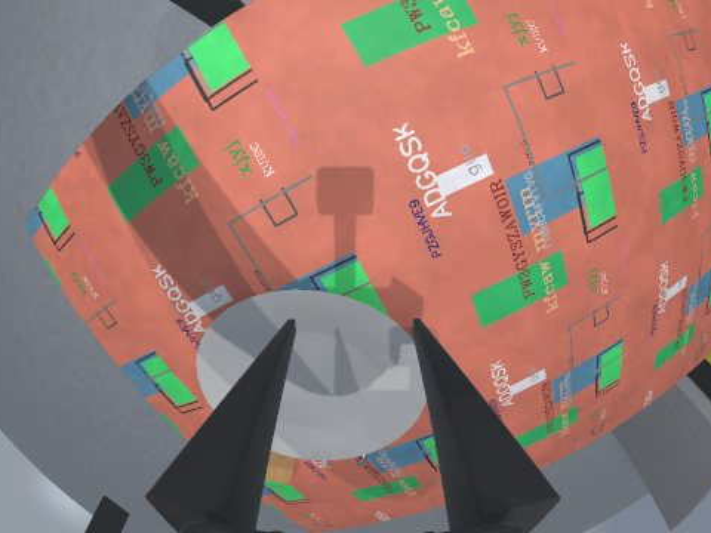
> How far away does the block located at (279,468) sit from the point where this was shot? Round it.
Relative to the camera, the block located at (279,468) sits at a depth of 38 centimeters.
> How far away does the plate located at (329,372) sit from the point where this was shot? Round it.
Relative to the camera, the plate located at (329,372) sits at a depth of 35 centimeters.
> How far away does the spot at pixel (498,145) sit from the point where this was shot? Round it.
Relative to the camera, the spot at pixel (498,145) sits at a depth of 26 centimeters.
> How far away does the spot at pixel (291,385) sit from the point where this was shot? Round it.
Relative to the camera, the spot at pixel (291,385) sits at a depth of 36 centimeters.
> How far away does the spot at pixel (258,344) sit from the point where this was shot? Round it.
Relative to the camera, the spot at pixel (258,344) sits at a depth of 34 centimeters.
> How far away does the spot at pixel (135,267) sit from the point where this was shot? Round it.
Relative to the camera, the spot at pixel (135,267) sits at a depth of 31 centimeters.
